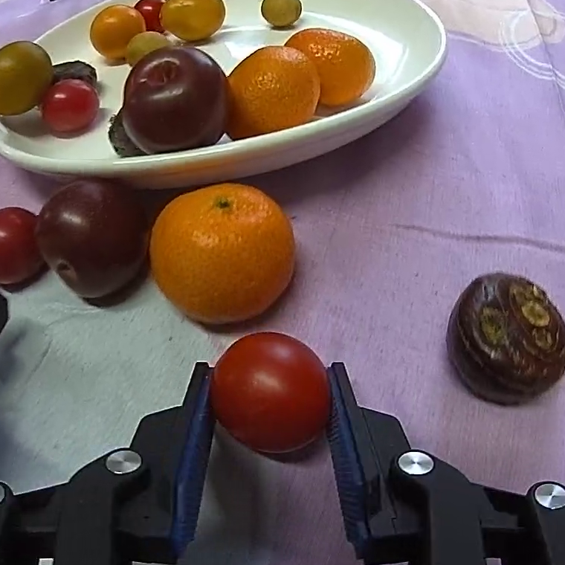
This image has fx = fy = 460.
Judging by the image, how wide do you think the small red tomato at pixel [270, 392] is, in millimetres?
29 millimetres.

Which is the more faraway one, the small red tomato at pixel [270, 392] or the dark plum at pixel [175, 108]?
The dark plum.

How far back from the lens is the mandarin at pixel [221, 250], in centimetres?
12.9 centimetres.

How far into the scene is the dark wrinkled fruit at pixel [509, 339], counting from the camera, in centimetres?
11.4 centimetres.

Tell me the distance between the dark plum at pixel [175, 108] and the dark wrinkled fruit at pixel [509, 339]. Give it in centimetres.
12.0 centimetres.

